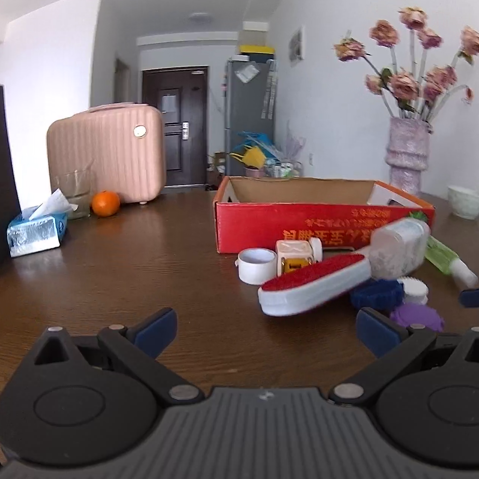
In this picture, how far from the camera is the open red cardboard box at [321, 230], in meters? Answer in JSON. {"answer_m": 0.362}
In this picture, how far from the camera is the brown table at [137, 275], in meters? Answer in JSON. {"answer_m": 0.311}
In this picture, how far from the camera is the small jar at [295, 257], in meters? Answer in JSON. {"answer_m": 0.304}
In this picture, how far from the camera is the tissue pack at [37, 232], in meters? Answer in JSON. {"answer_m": 0.347}
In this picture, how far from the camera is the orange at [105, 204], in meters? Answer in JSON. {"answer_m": 0.517}
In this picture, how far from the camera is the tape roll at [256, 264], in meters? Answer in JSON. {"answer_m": 0.295}
